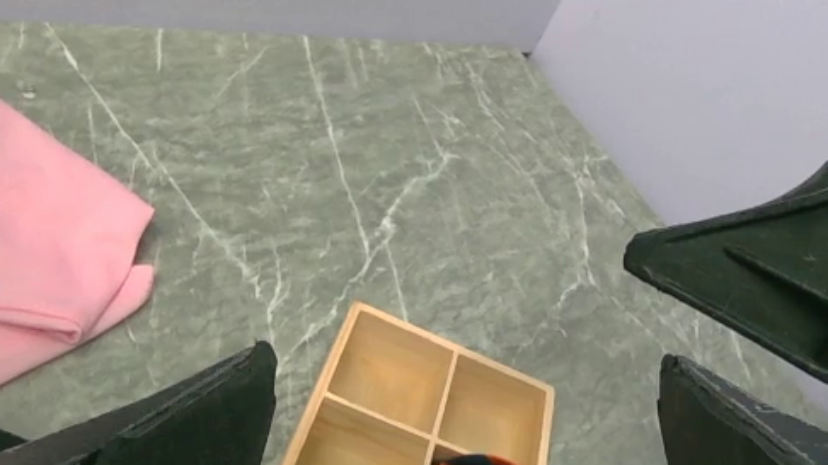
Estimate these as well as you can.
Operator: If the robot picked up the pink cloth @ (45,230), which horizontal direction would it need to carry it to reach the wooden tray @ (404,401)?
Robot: Right
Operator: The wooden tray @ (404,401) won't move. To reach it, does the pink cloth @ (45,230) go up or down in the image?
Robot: Down
